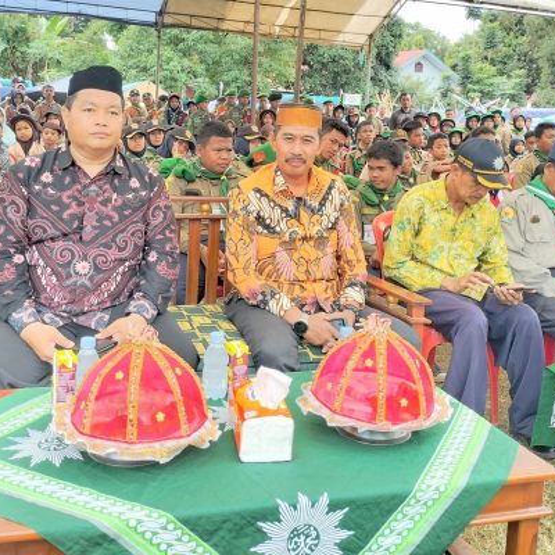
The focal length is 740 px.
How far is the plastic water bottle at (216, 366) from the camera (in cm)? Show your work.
Endpoints: (215, 331), (214, 401)
Physical size ≈ 21.8 cm
Apparent size = sqrt((215 - 214)^2 + (401 - 331)^2) = 70 px
Distance = focal length * physical size / apparent size = 740 * 21.8 / 70 = 230.5 cm
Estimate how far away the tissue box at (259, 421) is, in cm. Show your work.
Endpoints: (251, 381), (251, 463)
Physical size ≈ 20.1 cm
Apparent size = 463 - 381 = 82 px
Distance = focal length * physical size / apparent size = 740 * 20.1 / 82 = 181.4 cm
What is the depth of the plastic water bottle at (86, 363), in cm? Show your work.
Endpoints: (80, 338), (77, 388)
Physical size ≈ 14.0 cm
Apparent size = sqrt((80 - 77)^2 + (388 - 338)^2) = 50 px
Distance = focal length * physical size / apparent size = 740 * 14.0 / 50 = 207.2 cm
